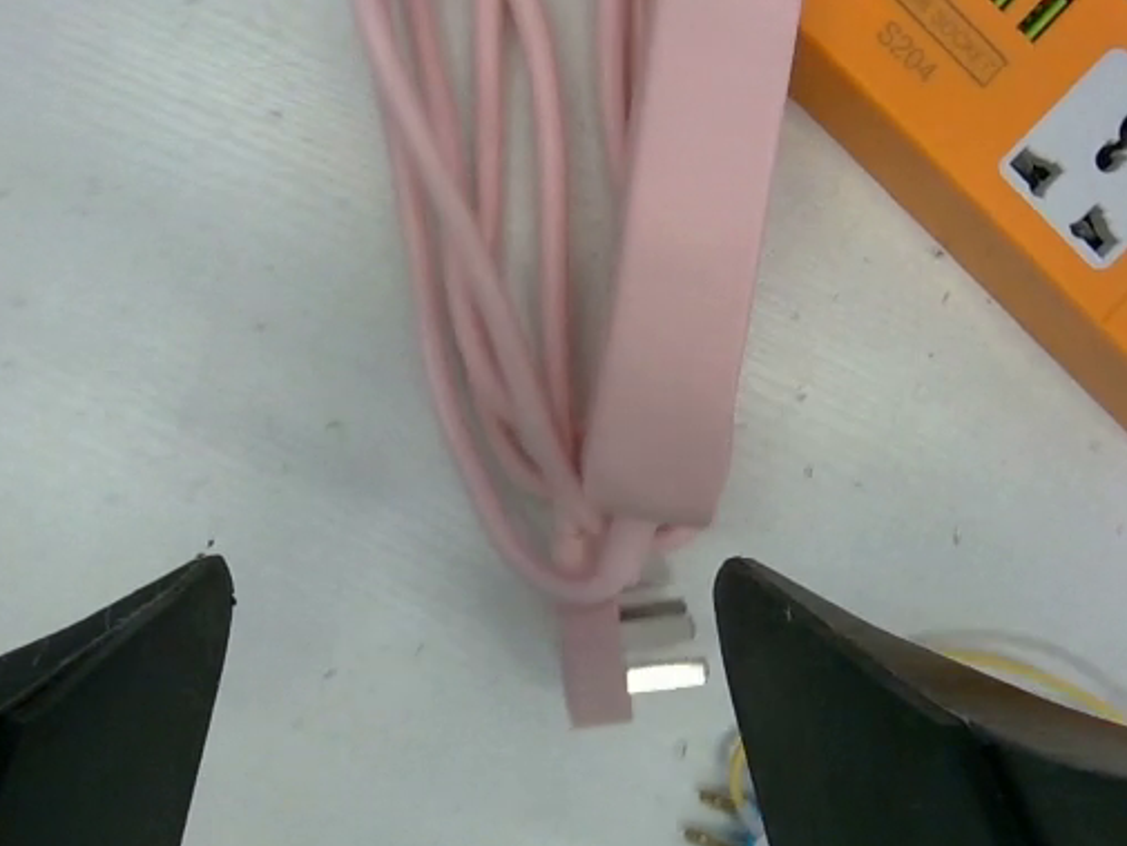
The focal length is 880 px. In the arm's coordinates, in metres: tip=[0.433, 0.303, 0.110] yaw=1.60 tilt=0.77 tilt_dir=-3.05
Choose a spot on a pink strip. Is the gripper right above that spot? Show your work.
Pink strip: at (697, 260)
Going straight down, the gripper lands at: (490, 512)
Offset right in the picture ~ 0.043 m
Offset up in the picture ~ 0.058 m
Picture right, in the arm's axes = (cos(yaw), sin(yaw)) = (cos(1.60), sin(1.60)) = (-0.029, 1.000)
Picture up, in the arm's axes = (-sin(yaw), cos(yaw)) = (-1.000, -0.029)
Move = offset right * picture right + offset up * picture up = 0.043 * (-0.029, 1.000) + 0.058 * (-1.000, -0.029) = (-0.059, 0.041) m
Goal = tip + move = (0.433, 0.303) + (-0.059, 0.041) = (0.374, 0.344) m
Length of the move = sqrt((-0.059)**2 + 0.041**2) = 0.072 m
Lined up (within 0.02 m)? 0.072 >= 0.02, so no
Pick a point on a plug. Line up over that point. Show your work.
Plug: at (608, 643)
Going straight down, the gripper lands at: (490, 512)
Offset right in the picture ~ 0.029 m
Offset up in the picture ~ -0.030 m
Picture right, in the arm's axes = (cos(yaw), sin(yaw)) = (cos(1.60), sin(1.60)) = (-0.029, 1.000)
Picture up, in the arm's axes = (-sin(yaw), cos(yaw)) = (-1.000, -0.029)
Move = offset right * picture right + offset up * picture up = 0.029 * (-0.029, 1.000) + (-0.030) * (-1.000, -0.029) = (0.029, 0.030) m
Goal = tip + move = (0.433, 0.303) + (0.029, 0.030) = (0.462, 0.333) m
Length of the move = sqrt(0.029**2 + 0.030**2) = 0.042 m
Lined up before the move (within 0.02 m)? 0.042 >= 0.02, so no
